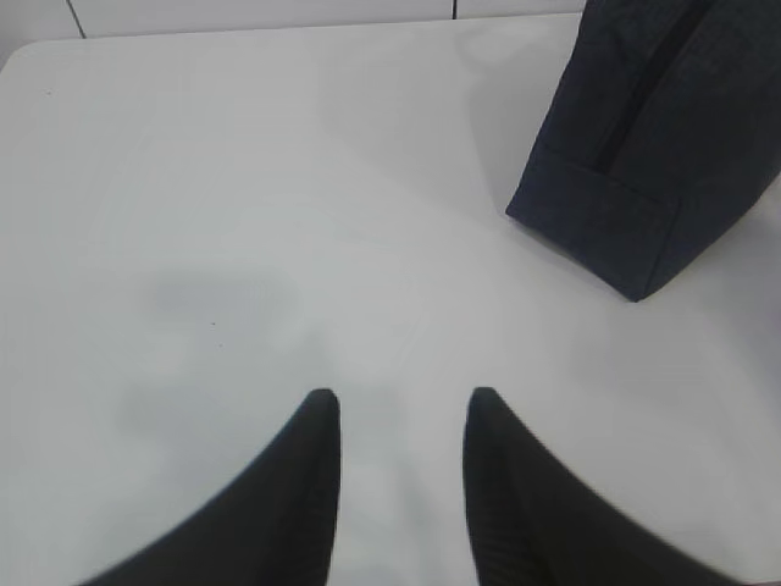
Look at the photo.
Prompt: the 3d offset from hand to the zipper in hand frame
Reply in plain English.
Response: Approximately 0.154 meters to the right, 0.076 meters up and 0.253 meters forward.

